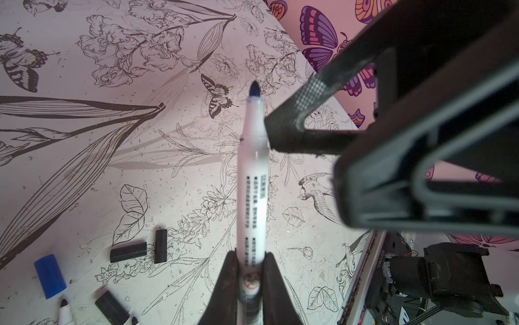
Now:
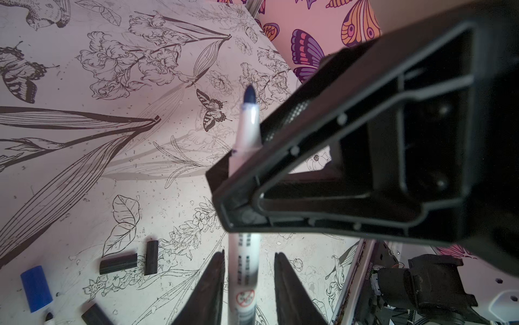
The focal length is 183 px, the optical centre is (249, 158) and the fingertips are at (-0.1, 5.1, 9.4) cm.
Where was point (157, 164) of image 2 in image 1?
[163, 152]
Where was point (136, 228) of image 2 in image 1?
[144, 217]
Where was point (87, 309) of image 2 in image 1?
[100, 296]
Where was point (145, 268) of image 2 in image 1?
[155, 256]
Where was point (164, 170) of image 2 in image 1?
[170, 159]
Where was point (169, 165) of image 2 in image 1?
[175, 154]
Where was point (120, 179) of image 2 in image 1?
[126, 168]
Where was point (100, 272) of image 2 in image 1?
[111, 260]
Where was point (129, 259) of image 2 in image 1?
[139, 247]
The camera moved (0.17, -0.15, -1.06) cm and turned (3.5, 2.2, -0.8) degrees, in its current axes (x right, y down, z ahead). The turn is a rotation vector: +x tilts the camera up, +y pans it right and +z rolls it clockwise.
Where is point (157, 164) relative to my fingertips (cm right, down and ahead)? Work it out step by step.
Same point in image 1: (163, 152)
Lens distortion: small
With the camera's turn undone = (163, 152) rotated by (-3.5, -2.2, 0.8) degrees = (154, 162)
Parallax in x = 154 - 157 = -3 px, too small to triangulate
Depth ≈ 27.3 cm
Right of the camera = (x - centre x) * depth / focal length = (157 - 249) * 27.3 / 183 = -13.7 cm
Down from the camera = (y - centre y) * depth / focal length = (164 - 158) * 27.3 / 183 = 0.9 cm
Offset = (right, down, depth) - fingertips = (-13.7, 0.9, 27.3) - (-0.1, 5.1, 9.4) = (-13.6, -4.2, 17.9) cm
Is that point where the fingertips would close? no
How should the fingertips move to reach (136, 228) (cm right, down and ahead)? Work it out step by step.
Same point in image 1: (144, 217)
Lens distortion: small
With the camera's turn undone = (144, 217) rotated by (-3.5, -2.2, 0.8) degrees = (131, 230)
Parallax in x = 131 - 136 = -5 px, too small to triangulate
Depth ≈ 23.0 cm
Right of the camera ≈ -14.2 cm
Down from the camera ≈ 8.2 cm
Offset = (right, down, depth) - fingertips = (-14.2, 8.2, 23.0) - (-0.1, 5.1, 9.4) = (-14.1, 3.1, 13.6) cm
Is that point where the fingertips would close? no
